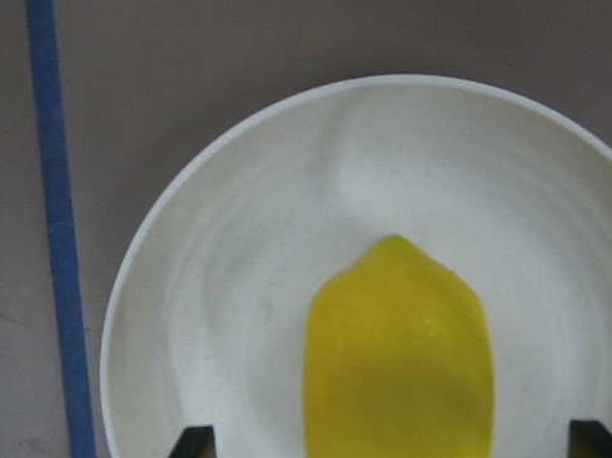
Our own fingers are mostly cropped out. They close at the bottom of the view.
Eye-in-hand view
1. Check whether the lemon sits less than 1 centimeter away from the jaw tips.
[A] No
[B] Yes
[A]
